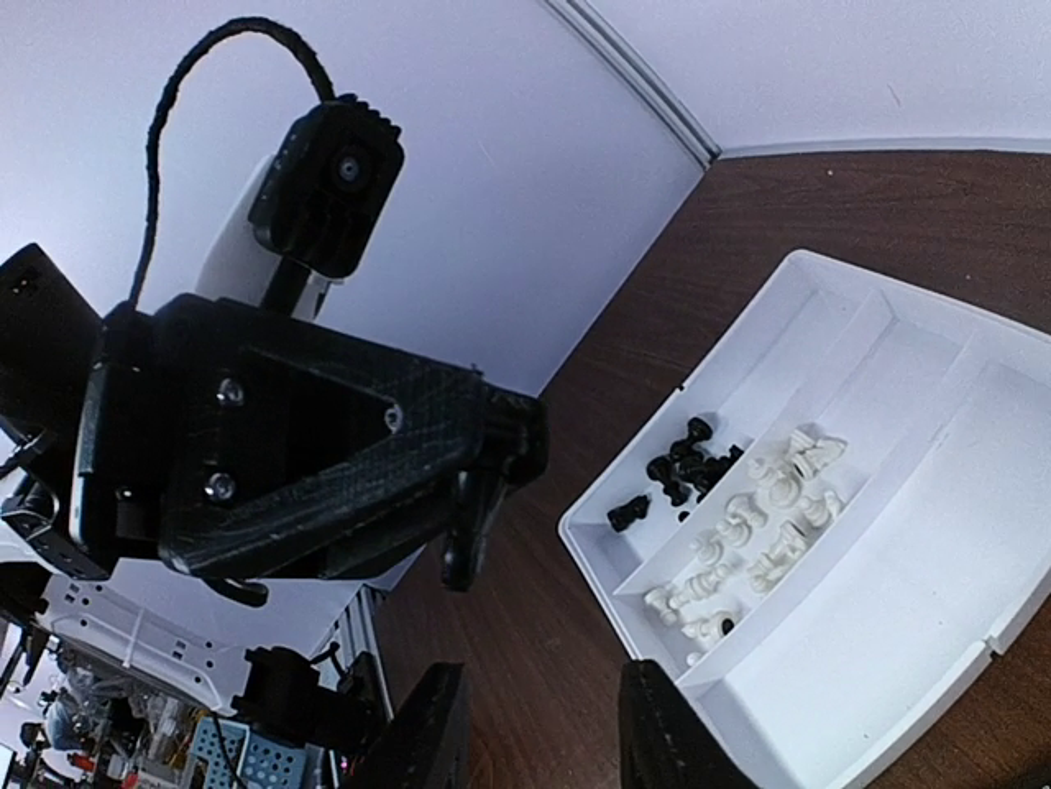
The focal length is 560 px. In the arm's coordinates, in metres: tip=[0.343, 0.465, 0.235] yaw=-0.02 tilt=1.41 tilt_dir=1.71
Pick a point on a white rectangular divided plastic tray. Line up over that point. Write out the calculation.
White rectangular divided plastic tray: pixel (838, 664)
Going straight down, the gripper lands at: (849, 766)
Offset right in the picture: about 0.000 m
Offset up in the picture: about 0.058 m
Picture right, in the arm's axes = (cos(yaw), sin(yaw)) = (cos(-0.02), sin(-0.02)) = (1.000, -0.020)
Picture up, in the arm's axes = (-sin(yaw), cos(yaw)) = (0.020, 1.000)
Move = offset right * picture right + offset up * picture up = 0.000 * (1.000, -0.020) + 0.058 * (0.020, 1.000) = (0.001, 0.058) m
Target = tip + move = (0.343, 0.465) + (0.001, 0.058) = (0.344, 0.523) m
Length of the move = sqrt(0.001^2 + 0.058^2) = 0.058 m
Already lined up (within 0.02 m)? 0.058 >= 0.02, so no
